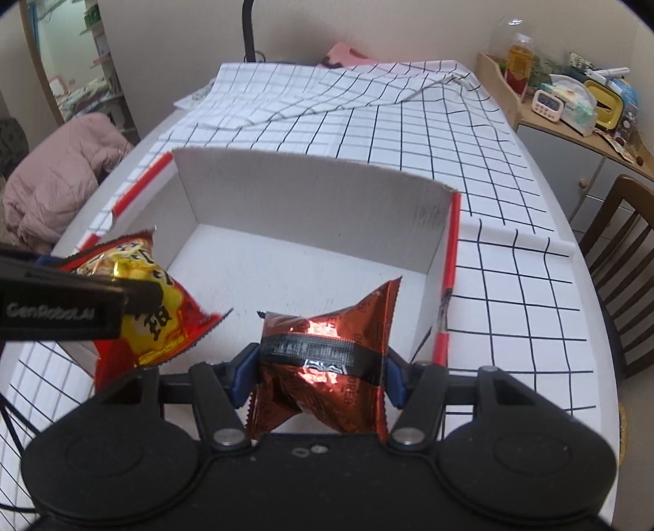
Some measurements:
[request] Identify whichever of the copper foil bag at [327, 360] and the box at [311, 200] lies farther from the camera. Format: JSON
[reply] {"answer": "box"}
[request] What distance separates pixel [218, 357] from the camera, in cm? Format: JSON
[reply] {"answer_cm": 25.6}
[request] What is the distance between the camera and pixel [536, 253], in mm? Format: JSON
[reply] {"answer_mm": 306}
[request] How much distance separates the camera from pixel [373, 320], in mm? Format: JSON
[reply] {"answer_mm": 132}
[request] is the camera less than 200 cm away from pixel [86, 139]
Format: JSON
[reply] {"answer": true}
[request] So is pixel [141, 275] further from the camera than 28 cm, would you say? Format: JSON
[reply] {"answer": false}
